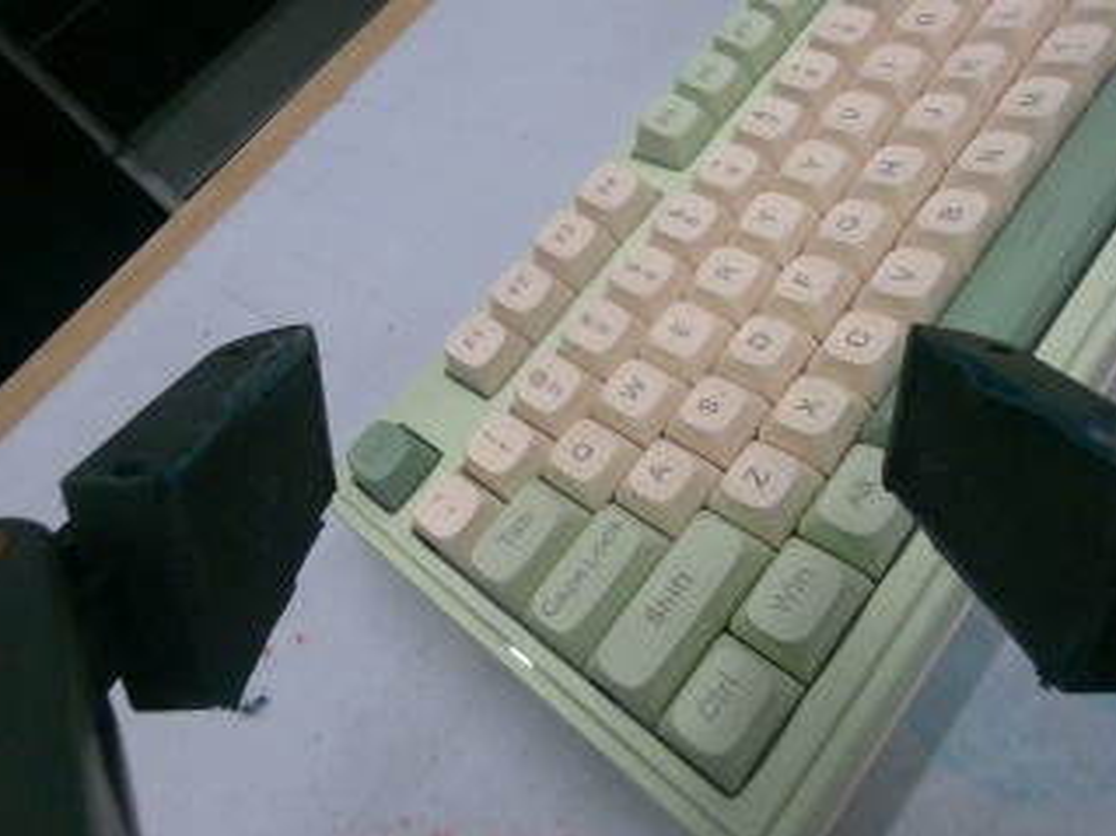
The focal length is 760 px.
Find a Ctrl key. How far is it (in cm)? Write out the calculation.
Location: (732, 708)
Opposite edges: (693, 765), (765, 662)
Apparent size = √((765 - 693)² + (765 - 662)²) = 126 px
Physical size ≈ 2.2 cm
Depth = focal length · physical size / apparent size = 760 · 2.2 / 126 = 13.3 cm
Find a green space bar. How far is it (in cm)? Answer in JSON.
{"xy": [1016, 292], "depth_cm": 15.3}
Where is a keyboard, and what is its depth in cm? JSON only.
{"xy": [928, 162], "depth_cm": 17.9}
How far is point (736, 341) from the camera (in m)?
0.17
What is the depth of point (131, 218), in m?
1.49
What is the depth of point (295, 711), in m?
0.20
